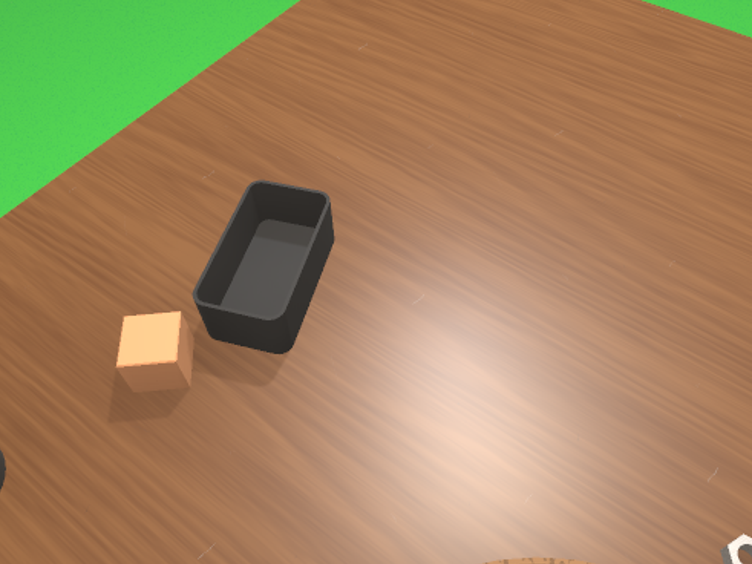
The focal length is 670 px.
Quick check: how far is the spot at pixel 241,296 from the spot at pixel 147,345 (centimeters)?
6.4 centimeters.
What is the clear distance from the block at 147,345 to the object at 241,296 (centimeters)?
0.8 centimeters.
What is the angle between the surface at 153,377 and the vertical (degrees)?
0 degrees.
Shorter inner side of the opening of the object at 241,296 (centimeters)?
4.6 centimeters.
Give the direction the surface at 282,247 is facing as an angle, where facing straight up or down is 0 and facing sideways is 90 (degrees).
0 degrees.
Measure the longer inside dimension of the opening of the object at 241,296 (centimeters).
8.4 centimeters.
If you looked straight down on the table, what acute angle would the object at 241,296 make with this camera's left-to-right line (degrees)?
75 degrees.
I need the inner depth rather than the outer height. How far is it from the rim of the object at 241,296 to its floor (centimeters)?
3.2 centimeters.
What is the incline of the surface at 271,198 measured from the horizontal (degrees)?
90 degrees.
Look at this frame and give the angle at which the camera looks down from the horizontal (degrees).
55 degrees.
